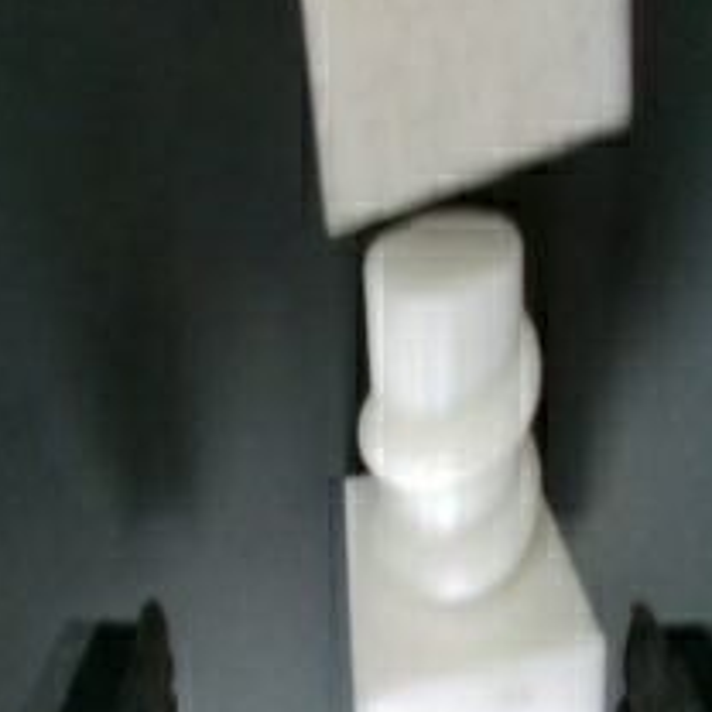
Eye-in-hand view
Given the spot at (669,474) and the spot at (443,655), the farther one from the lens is the spot at (669,474).
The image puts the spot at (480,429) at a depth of 64 millimetres.
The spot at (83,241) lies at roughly 82 millimetres from the camera.
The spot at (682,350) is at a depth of 93 millimetres.
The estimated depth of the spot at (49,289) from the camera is 83 millimetres.
